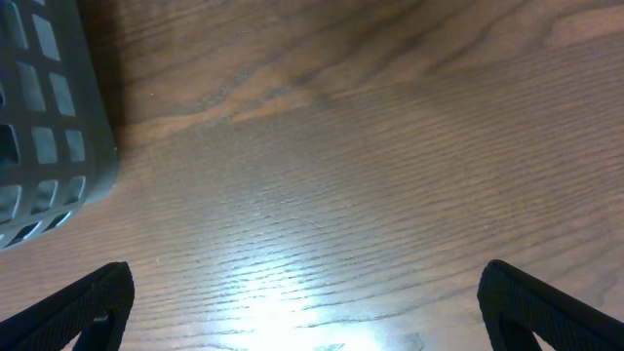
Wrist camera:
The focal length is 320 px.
Looking at point [40, 188] and point [78, 143], what sits nearer the lens is point [40, 188].
The camera is separated from point [111, 218] by 25.3 cm.
Along the camera's viewing axis, point [578, 222] is 21.4 cm out.
The direct distance between point [40, 188] and point [578, 222] works out to 33.4 cm.
The range from the camera to point [389, 217] is 22.8 cm.
The camera depth at point [140, 167] is 24.6 cm.
